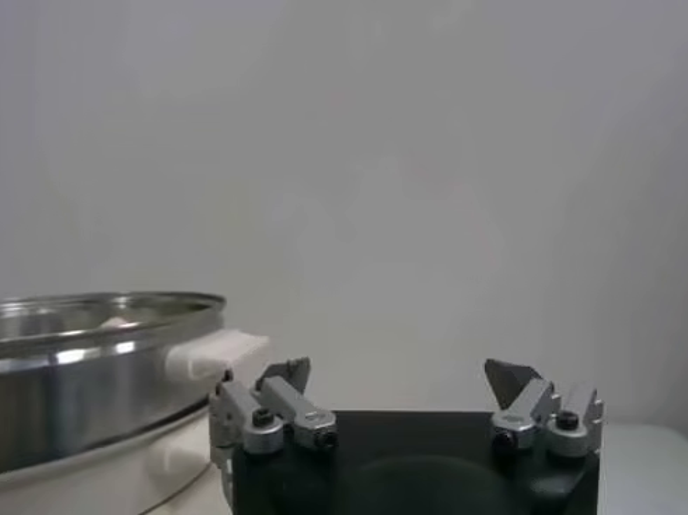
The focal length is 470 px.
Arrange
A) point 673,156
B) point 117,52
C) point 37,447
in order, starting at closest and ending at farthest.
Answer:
1. point 37,447
2. point 673,156
3. point 117,52

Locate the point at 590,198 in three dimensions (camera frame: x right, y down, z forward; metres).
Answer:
(0.323, -0.078, 0.585)

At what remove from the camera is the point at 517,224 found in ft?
1.983

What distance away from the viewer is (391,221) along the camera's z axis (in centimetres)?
63.1

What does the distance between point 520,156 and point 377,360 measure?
34.0 centimetres

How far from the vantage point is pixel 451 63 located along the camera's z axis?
57.9cm

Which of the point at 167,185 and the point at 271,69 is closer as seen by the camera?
the point at 271,69

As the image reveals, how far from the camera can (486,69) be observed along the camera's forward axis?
0.575 m

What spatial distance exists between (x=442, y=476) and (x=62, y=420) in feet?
0.757

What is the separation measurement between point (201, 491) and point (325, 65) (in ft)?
1.627

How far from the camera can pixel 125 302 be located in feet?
1.635

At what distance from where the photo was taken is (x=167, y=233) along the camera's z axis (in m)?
0.665

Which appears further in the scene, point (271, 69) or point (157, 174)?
point (157, 174)

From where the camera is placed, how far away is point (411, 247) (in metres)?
0.631

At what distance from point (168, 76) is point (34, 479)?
1.677ft

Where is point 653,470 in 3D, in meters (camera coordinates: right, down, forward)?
(0.340, 0.234, 0.479)

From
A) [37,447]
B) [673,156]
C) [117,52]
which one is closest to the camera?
[37,447]

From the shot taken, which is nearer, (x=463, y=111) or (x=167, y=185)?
(x=463, y=111)

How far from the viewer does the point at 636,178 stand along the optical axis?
57.3 cm

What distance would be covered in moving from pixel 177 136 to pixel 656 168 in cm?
63.0

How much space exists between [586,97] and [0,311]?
2.302 feet

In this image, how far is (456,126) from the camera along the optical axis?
1.943 feet

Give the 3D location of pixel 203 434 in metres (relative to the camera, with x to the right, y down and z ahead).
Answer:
(-0.095, 0.121, 0.323)
